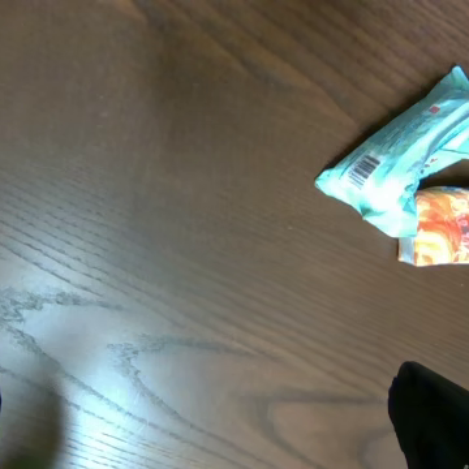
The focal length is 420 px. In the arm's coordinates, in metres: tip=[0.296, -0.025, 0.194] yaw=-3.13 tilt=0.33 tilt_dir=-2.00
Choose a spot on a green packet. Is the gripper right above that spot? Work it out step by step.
Green packet: pixel (448, 130)
Going straight down, the gripper lands at: (149, 239)
Error right in the picture ~ 0.183 m
Error up in the picture ~ 0.073 m
Picture right, in the arm's axes = (cos(yaw), sin(yaw)) = (cos(-3.13), sin(-3.13)) = (-1.000, -0.012)
Picture up, in the arm's axes = (-sin(yaw), cos(yaw)) = (0.012, -1.000)
Move = error right * picture right + error up * picture up = 0.183 * (-1.000, -0.012) + 0.073 * (0.012, -1.000) = (-0.182, -0.075) m
Goal = tip + move = (0.296, -0.025) + (-0.182, -0.075) = (0.114, -0.100) m
Length of the move = sqrt((-0.182)**2 + (-0.075)**2) = 0.197 m
Lined up (within 0.02 m)? 0.197 >= 0.02, so no
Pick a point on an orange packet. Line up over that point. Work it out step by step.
Orange packet: pixel (467, 229)
Going straight down, the gripper lands at: (149, 239)
Error right in the picture ~ 0.216 m
Error up in the picture ~ 0.007 m
Picture right, in the arm's axes = (cos(yaw), sin(yaw)) = (cos(-3.13), sin(-3.13)) = (-1.000, -0.012)
Picture up, in the arm's axes = (-sin(yaw), cos(yaw)) = (0.012, -1.000)
Move = error right * picture right + error up * picture up = 0.216 * (-1.000, -0.012) + 0.007 * (0.012, -1.000) = (-0.216, -0.010) m
Goal = tip + move = (0.296, -0.025) + (-0.216, -0.010) = (0.080, -0.035) m
Length of the move = sqrt((-0.216)**2 + (-0.010)**2) = 0.216 m
Lined up before moving (within 0.02 m)? 0.216 >= 0.02, so no
